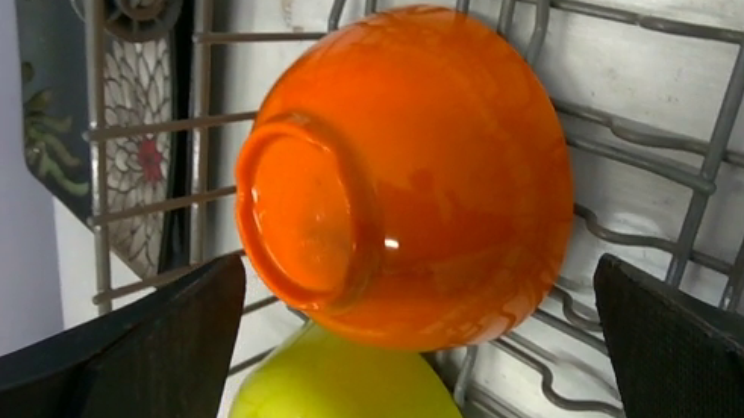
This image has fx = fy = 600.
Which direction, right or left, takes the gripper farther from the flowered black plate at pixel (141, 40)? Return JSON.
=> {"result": "right"}
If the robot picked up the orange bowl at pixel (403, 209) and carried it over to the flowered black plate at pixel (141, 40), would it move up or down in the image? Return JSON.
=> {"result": "up"}
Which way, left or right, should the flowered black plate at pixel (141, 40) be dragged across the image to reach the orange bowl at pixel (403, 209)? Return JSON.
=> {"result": "right"}
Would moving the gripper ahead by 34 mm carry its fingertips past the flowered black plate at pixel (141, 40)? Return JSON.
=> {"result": false}
